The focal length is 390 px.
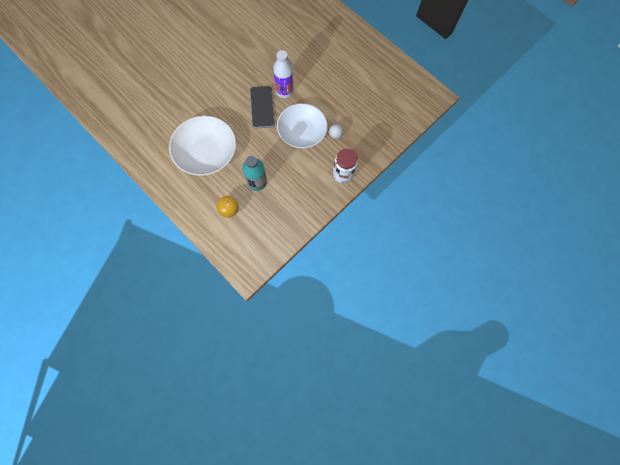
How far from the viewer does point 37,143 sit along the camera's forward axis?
1.843 meters

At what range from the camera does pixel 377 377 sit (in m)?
1.588

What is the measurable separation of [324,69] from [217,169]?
19.13 inches

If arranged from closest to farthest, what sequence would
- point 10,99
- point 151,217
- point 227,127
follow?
point 227,127 < point 151,217 < point 10,99

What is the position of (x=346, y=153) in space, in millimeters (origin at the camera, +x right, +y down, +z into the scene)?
(100, -216, 1071)

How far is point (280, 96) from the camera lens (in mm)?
1236

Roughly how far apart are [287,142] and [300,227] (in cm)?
25.7

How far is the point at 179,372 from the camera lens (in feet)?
5.181

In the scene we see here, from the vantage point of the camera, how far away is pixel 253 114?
1.213 meters

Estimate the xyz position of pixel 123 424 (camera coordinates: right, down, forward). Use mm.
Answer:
(-726, 749, 1523)

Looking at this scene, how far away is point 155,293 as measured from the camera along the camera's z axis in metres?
1.664

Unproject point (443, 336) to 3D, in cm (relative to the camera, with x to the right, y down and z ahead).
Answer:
(55.8, 43.6, 163.7)

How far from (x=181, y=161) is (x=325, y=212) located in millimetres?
449

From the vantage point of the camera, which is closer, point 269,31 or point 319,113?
point 319,113

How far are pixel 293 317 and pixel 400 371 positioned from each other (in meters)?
0.491

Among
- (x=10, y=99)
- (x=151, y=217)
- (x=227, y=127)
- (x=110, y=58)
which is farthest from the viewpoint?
(x=10, y=99)

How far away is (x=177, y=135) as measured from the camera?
45.81 inches

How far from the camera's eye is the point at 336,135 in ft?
3.842

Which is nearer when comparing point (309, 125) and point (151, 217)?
point (309, 125)

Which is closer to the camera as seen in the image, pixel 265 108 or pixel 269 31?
pixel 265 108

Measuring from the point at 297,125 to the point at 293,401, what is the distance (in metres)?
1.063

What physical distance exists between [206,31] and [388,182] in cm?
98.4

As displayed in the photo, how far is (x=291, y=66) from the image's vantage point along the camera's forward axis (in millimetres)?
1133
